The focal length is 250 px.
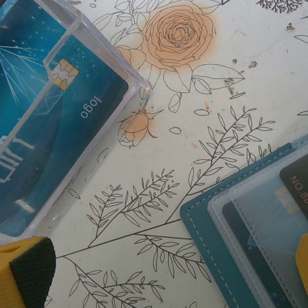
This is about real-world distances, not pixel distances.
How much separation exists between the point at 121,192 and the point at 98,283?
4.3 cm

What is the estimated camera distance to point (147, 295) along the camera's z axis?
0.112 meters

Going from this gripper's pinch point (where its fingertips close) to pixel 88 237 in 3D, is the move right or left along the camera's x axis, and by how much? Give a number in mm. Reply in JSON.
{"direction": "left", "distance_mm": 40}

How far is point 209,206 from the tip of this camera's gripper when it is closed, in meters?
0.026

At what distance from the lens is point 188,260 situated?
111mm

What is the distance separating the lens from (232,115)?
0.119m

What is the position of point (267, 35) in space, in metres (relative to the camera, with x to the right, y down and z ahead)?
(0.057, -0.060, 0.123)

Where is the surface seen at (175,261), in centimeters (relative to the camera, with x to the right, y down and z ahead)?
(1.0, 4.8, 11.2)

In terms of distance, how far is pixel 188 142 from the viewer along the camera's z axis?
0.122 meters

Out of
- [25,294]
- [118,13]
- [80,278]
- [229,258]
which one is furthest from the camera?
[118,13]

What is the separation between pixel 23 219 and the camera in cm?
12.2

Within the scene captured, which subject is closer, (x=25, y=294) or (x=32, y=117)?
(x=25, y=294)

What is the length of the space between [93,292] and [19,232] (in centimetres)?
4.5

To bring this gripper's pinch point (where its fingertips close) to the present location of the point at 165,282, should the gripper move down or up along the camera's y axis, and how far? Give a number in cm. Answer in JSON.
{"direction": "down", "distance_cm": 2.2}

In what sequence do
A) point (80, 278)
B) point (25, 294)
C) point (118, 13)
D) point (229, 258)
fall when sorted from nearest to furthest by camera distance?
point (25, 294), point (229, 258), point (80, 278), point (118, 13)

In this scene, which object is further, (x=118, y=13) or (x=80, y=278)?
(x=118, y=13)

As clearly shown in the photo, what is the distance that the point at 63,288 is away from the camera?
12.3cm

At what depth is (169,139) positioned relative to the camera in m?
0.125

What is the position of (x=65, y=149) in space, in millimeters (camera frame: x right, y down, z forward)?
(-41, -2, 122)

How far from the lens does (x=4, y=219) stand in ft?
0.385

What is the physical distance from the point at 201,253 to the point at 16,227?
8.6 centimetres

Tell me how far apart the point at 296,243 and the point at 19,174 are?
0.119m

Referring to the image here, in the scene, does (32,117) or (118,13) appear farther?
(118,13)

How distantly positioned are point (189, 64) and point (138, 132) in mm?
44

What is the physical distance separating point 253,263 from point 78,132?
96mm

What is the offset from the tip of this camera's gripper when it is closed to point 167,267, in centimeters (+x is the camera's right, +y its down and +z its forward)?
(-0.2, 1.6, 1.9)

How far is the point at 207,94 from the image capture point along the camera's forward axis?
0.408 ft
